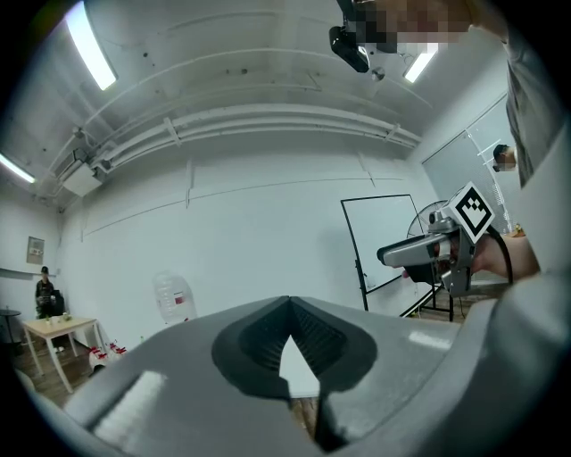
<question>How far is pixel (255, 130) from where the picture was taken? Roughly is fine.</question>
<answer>1.3 m.</answer>
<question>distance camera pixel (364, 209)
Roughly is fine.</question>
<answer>1.2 m.</answer>
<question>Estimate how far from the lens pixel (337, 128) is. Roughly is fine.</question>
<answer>1.4 m.</answer>
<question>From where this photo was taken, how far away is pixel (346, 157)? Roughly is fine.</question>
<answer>1.8 m.</answer>
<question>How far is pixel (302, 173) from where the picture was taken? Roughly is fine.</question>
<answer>1.6 m.</answer>
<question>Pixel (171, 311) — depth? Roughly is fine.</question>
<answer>0.8 m.</answer>
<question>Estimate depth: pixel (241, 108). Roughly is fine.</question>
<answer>1.0 m.</answer>
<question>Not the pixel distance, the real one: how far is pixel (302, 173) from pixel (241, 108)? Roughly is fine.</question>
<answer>1.0 m.</answer>
